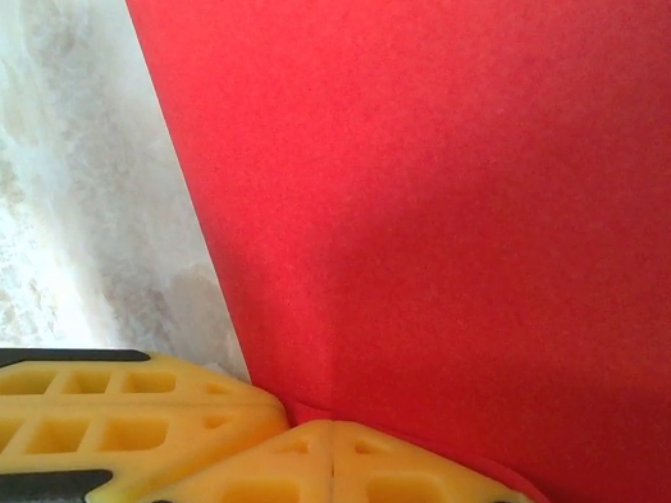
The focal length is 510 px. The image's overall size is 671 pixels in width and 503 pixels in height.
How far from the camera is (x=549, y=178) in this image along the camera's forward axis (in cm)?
5.0

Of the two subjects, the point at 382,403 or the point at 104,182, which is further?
the point at 104,182

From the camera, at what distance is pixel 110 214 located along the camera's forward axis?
13.7 cm

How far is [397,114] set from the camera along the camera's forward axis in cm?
6.1

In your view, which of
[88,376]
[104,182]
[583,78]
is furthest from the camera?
[104,182]

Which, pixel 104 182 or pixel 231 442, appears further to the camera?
pixel 104 182

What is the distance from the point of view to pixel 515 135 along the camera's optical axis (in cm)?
5.2

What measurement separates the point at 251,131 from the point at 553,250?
0.167ft

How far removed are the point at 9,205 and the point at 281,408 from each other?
18.0 centimetres

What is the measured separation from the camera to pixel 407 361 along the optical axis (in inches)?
2.84

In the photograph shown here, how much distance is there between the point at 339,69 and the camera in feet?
0.21

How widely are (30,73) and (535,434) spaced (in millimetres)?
163

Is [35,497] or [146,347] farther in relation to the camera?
[146,347]

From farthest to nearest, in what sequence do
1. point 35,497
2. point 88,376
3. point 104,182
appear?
point 104,182 > point 88,376 > point 35,497

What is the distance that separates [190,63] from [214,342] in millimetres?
61

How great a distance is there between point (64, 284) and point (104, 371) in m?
0.10

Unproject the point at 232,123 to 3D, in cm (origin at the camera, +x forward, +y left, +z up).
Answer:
(8.5, 1.7, 2.2)

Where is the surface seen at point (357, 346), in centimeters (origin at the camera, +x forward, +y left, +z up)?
(7.9, -0.3, -1.5)

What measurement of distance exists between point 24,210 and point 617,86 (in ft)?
0.70

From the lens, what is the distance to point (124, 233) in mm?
134

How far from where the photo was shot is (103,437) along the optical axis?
83mm

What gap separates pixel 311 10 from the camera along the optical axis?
0.07 metres

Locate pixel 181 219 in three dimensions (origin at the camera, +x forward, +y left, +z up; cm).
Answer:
(11.1, 3.4, 0.7)
